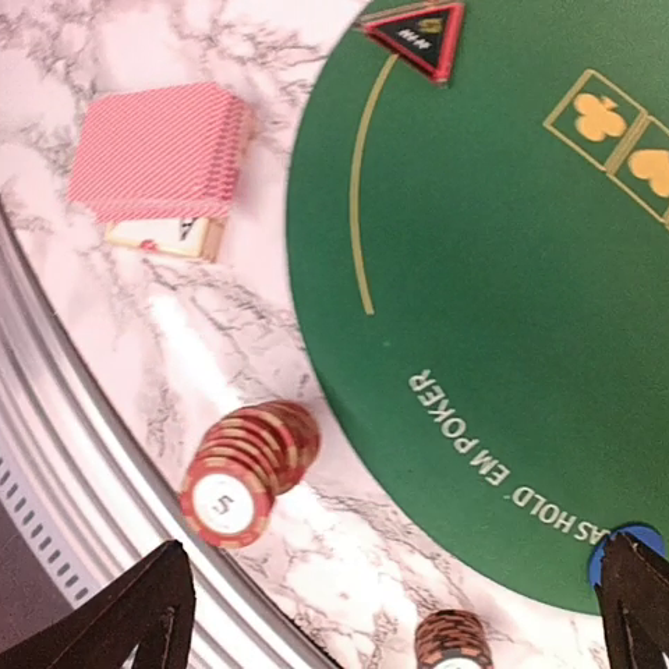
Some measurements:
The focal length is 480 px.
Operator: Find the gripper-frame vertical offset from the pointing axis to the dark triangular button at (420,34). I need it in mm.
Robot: up 137 millimeters
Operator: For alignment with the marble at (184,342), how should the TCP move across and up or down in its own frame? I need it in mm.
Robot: left 115 millimeters; down 26 millimeters
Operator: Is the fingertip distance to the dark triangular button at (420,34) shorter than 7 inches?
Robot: no
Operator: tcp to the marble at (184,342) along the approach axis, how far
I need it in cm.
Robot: around 15.8 centimeters
